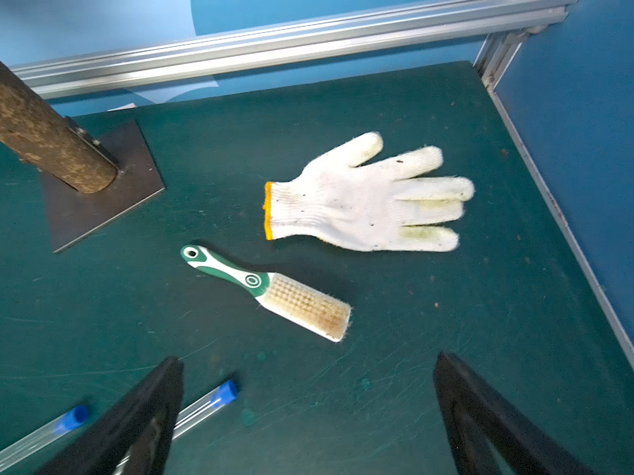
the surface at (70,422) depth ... 237 millimeters.
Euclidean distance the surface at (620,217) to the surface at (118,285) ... 523 millimeters.
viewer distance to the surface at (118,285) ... 288 millimeters.
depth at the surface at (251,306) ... 276 millimeters.
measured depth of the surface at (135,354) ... 262 millimeters.
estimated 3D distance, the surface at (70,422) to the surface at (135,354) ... 66 millimeters.
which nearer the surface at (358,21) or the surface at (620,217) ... The surface at (620,217).
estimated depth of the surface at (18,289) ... 290 millimeters.
